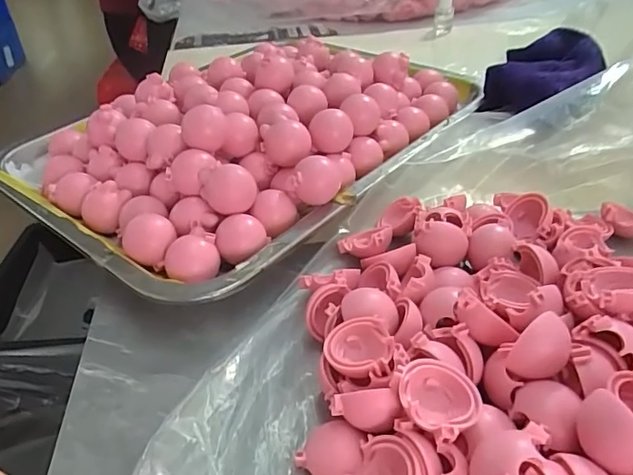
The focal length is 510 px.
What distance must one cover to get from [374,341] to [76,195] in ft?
0.70

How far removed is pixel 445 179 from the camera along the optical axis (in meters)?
0.35

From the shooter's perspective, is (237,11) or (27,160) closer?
(27,160)

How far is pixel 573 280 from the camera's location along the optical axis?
24.1 centimetres

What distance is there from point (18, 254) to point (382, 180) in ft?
4.00

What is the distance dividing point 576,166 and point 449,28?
388mm

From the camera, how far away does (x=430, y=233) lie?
282mm

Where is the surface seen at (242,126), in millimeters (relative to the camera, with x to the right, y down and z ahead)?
(-49, -73, 336)

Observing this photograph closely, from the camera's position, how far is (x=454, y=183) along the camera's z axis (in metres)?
0.35

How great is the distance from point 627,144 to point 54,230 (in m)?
0.36

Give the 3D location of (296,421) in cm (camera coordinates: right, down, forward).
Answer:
(-0.9, 8.0, 22.2)

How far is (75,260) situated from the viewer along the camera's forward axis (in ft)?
4.13

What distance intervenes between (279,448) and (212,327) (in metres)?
0.08

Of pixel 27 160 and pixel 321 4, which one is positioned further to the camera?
pixel 321 4

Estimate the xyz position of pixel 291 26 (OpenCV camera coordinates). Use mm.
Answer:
(-33, -278, 668)

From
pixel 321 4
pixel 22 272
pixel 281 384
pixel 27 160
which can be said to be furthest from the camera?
pixel 22 272

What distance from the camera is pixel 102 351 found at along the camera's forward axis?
10.10 inches

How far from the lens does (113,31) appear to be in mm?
1169

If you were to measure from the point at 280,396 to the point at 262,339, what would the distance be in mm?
32

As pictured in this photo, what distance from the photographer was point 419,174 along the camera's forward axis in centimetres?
34.6

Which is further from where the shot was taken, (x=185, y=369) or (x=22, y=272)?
(x=22, y=272)

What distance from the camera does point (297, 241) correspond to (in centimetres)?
28.4

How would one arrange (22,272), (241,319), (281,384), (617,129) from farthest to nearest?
(22,272)
(617,129)
(241,319)
(281,384)
